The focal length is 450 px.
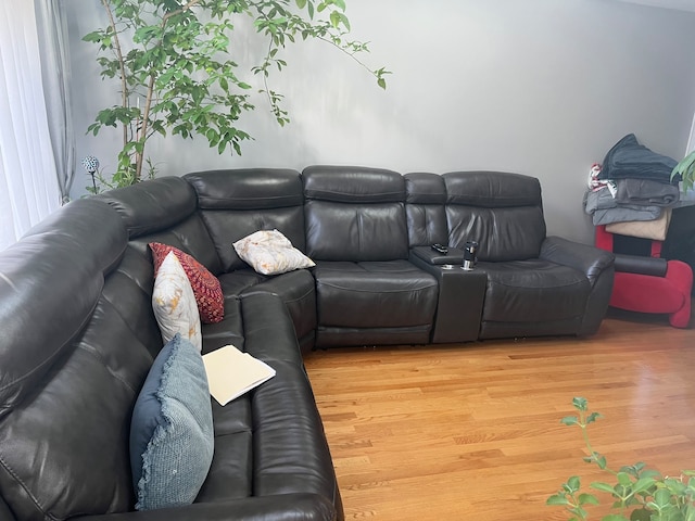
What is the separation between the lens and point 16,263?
1078 millimetres

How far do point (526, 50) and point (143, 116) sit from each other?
2.83 metres

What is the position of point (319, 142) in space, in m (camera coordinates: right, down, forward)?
(-0.21, -0.88, 3.39)

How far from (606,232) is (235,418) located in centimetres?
344

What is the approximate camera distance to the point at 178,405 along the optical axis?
110 centimetres

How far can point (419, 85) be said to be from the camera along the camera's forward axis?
134 inches

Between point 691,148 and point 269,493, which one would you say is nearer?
point 269,493

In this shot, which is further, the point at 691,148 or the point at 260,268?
the point at 691,148

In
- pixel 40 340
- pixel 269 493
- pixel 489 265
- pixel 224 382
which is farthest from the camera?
pixel 489 265

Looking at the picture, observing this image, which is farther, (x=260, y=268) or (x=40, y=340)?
(x=260, y=268)

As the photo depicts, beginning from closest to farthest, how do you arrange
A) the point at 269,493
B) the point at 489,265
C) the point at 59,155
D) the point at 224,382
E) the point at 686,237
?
1. the point at 269,493
2. the point at 224,382
3. the point at 59,155
4. the point at 489,265
5. the point at 686,237

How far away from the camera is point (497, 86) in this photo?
3543 millimetres

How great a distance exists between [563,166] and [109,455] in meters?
3.89

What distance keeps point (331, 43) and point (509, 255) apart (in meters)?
2.01

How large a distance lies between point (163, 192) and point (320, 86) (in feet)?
4.84

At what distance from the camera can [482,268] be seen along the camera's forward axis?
2934 millimetres

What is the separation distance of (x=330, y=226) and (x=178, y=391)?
6.75ft

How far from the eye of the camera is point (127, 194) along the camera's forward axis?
2098mm

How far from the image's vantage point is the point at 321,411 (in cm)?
220

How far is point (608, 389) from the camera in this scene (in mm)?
2551

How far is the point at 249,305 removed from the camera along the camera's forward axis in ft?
7.47

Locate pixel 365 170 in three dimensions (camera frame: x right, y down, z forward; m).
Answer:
(0.13, -0.64, 3.23)

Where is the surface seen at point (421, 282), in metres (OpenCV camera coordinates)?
(0.45, 0.13, 2.73)
